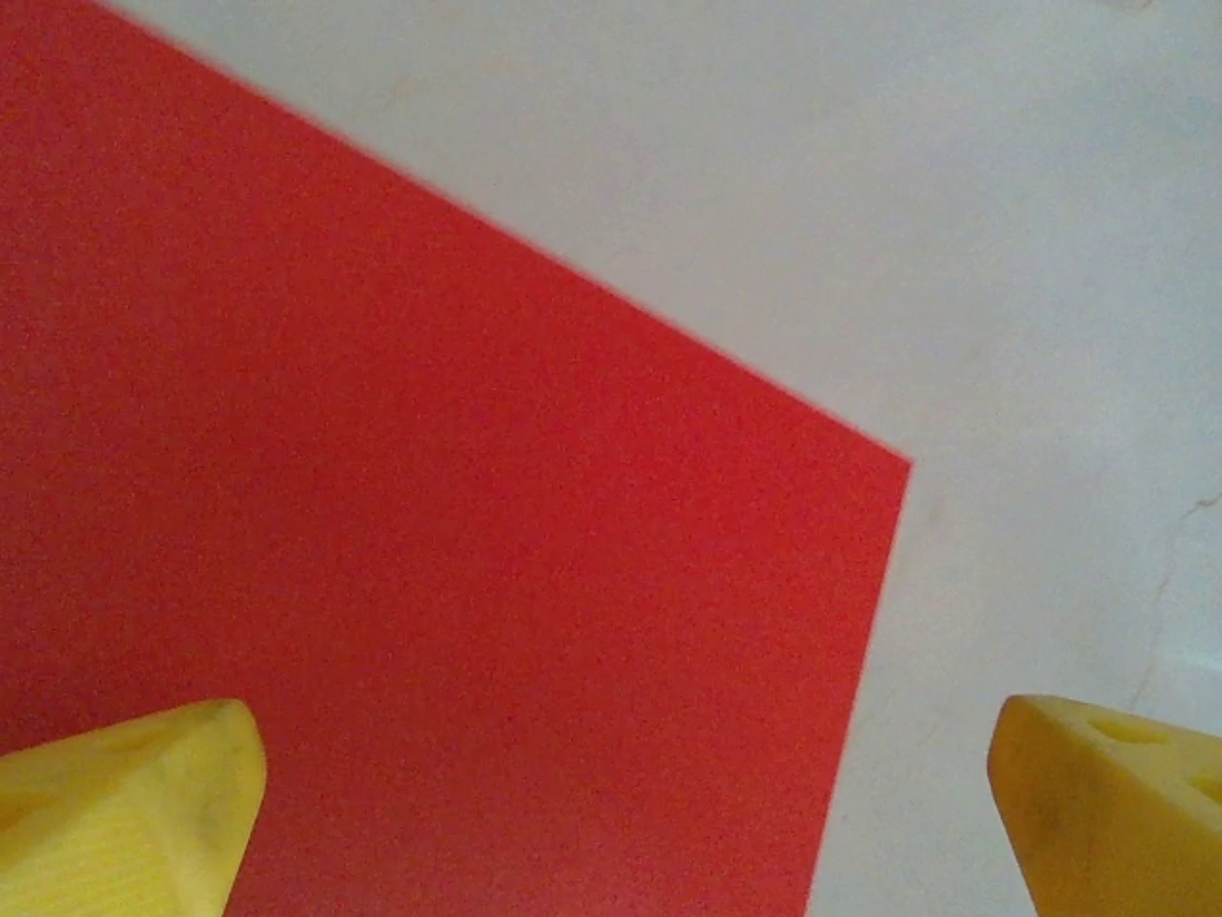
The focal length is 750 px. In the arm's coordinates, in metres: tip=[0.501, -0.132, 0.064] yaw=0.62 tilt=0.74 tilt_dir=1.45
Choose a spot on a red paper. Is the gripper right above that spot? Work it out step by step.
Red paper: pixel (527, 574)
Spot straight below the gripper: (497, 676)
Gap right in the picture ≈ 0.006 m
Gap up in the picture ≈ 0.018 m
Picture right, in the arm's axes = (cos(yaw), sin(yaw)) = (cos(0.62), sin(0.62)) = (0.814, 0.581)
Picture up, in the arm's axes = (-sin(yaw), cos(yaw)) = (-0.581, 0.814)
Move = gap right × picture right + gap up × picture up = 0.006 × (0.814, 0.581) + 0.018 × (-0.581, 0.814) = (-0.006, 0.018) m
New position = tip + move = (0.501, -0.132) + (-0.006, 0.018) = (0.495, -0.114) m
Length of the move = √((-0.006)² + 0.018²) = 0.019 m
Lined up (within 0.02 m)? 0.019 < 0.02, so yes
